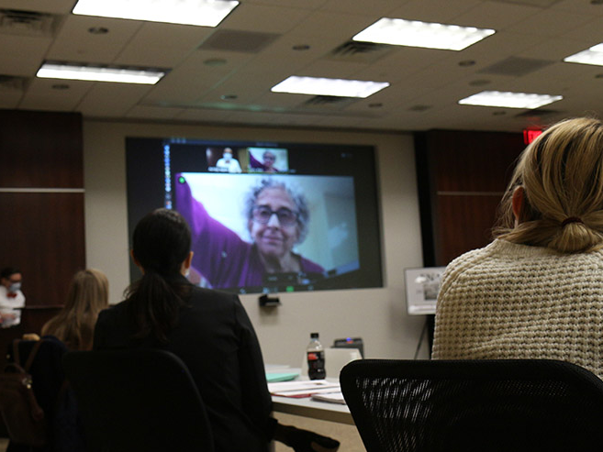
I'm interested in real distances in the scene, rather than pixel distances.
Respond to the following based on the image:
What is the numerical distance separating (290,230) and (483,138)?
11.3ft

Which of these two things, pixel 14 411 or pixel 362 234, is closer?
pixel 14 411

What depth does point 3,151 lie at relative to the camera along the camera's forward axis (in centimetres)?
917

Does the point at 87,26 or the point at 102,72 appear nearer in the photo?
the point at 87,26

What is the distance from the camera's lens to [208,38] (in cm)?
720

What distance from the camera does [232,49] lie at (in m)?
7.48

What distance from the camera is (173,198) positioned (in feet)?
33.1

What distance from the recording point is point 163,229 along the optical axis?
2386 mm

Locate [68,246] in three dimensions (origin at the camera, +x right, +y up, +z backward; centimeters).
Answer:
(-270, -24, -929)

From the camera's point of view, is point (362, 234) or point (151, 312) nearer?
point (151, 312)

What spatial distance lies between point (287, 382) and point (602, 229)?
84.1 inches

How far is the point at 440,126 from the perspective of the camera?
11.4 metres

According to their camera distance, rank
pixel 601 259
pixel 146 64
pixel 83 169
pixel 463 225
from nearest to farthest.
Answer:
pixel 601 259 → pixel 146 64 → pixel 83 169 → pixel 463 225

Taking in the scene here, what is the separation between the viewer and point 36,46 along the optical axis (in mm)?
7126

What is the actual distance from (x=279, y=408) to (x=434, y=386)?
1.55 metres

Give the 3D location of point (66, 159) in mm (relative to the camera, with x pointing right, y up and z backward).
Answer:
(-2751, 774, -9422)

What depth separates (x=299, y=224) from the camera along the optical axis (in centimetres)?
1067

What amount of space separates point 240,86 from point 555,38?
339 centimetres

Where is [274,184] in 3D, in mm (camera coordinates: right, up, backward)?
(-354, 555, -10613)

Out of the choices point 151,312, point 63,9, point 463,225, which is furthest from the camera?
point 463,225

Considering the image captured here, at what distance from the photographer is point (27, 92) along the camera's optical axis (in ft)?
28.0

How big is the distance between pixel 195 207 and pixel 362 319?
9.19 feet

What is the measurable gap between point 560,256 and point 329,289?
9585 millimetres
